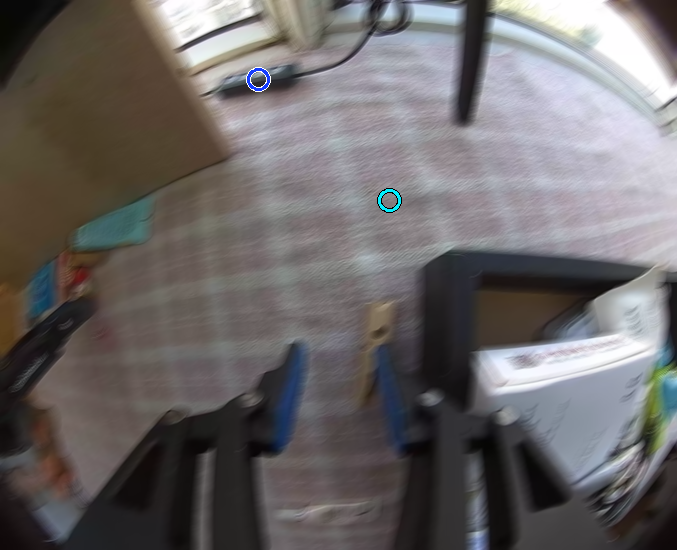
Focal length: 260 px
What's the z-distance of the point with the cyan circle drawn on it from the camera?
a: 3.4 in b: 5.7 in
b
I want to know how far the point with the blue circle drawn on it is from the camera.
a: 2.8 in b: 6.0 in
b
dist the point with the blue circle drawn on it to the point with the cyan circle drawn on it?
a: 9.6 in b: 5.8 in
b
